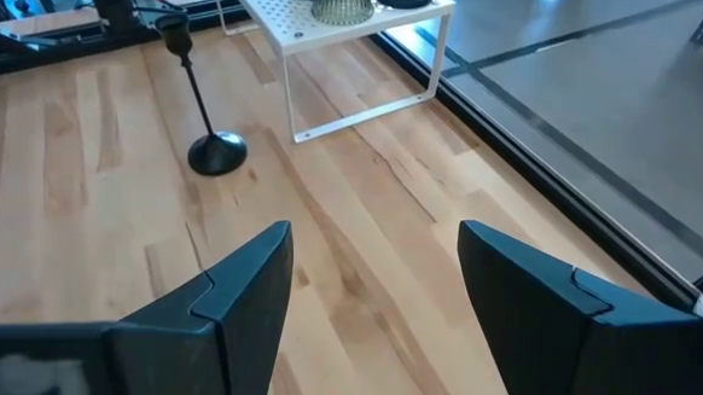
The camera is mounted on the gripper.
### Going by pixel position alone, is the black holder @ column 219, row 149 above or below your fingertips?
above

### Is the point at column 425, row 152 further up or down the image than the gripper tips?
up

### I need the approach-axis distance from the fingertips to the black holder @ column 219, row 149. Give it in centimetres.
34.3

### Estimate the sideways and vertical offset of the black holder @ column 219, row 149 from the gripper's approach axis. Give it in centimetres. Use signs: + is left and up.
(15.9, -7.7)

